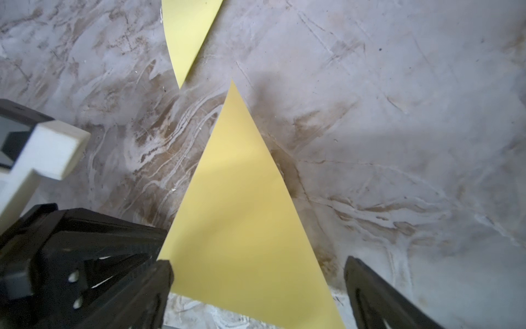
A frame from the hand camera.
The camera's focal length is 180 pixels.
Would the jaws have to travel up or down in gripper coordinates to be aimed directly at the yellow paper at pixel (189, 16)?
Up
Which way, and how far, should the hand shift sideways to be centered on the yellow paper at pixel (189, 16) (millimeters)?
Left: 72 mm
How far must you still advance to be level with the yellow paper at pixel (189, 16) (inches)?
Around 6.3 in
